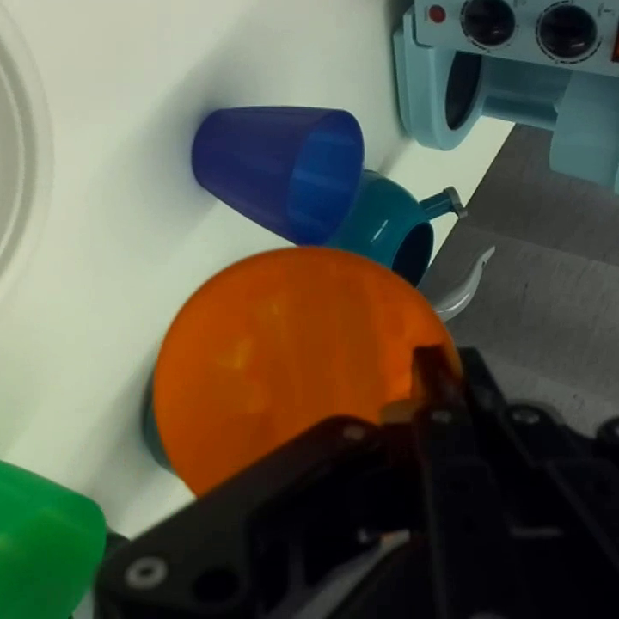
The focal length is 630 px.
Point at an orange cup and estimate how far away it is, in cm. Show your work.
Location: (297, 334)
Endpoints: (154, 404), (422, 296)
Span in pixels = sqrt((422 - 154)**2 + (404 - 296)**2) = 289 px
True span ~ 8.1 cm
Distance from the camera = focal length * true span / span in pixels = 630 * 8.1 / 289 = 17.7 cm
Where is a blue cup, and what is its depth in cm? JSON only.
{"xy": [278, 156], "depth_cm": 32.5}
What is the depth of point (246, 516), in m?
0.10
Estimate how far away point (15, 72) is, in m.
0.25
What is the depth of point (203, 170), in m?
0.36
